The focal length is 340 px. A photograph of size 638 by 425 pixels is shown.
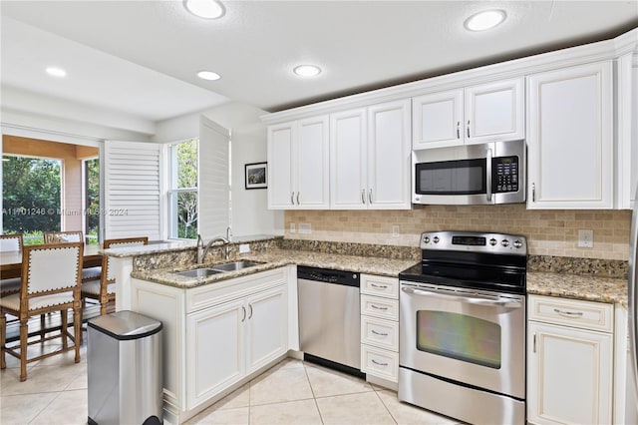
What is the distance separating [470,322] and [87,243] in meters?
4.86

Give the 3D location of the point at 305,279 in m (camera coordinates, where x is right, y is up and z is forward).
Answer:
(-0.11, -0.57, 2.88)

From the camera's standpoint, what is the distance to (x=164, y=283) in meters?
2.14

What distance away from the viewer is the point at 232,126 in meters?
4.16

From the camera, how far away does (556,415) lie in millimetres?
1890

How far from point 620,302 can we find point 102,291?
389 centimetres

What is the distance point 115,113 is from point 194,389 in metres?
4.12

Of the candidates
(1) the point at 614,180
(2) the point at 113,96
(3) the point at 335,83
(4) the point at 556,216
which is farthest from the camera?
(2) the point at 113,96

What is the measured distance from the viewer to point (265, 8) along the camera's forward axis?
1.77 meters

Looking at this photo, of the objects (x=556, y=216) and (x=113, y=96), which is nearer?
(x=556, y=216)

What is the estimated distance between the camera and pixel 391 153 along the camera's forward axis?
2.76 metres

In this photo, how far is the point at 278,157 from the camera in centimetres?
339

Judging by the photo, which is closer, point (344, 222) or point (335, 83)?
point (335, 83)

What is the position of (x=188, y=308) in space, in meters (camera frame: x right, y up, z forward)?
(-0.79, -0.59, 2.09)

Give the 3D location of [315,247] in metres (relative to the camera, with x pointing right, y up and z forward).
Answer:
(-0.04, -0.36, 3.49)

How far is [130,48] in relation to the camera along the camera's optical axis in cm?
219

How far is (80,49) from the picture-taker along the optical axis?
2.85m

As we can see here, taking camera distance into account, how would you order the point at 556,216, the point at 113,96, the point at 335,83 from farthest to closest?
1. the point at 113,96
2. the point at 335,83
3. the point at 556,216

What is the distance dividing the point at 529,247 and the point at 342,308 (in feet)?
4.71

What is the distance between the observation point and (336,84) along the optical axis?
286 centimetres

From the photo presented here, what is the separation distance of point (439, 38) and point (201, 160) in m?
2.34

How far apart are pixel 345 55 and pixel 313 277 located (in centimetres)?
170

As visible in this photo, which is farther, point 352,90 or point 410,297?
point 352,90
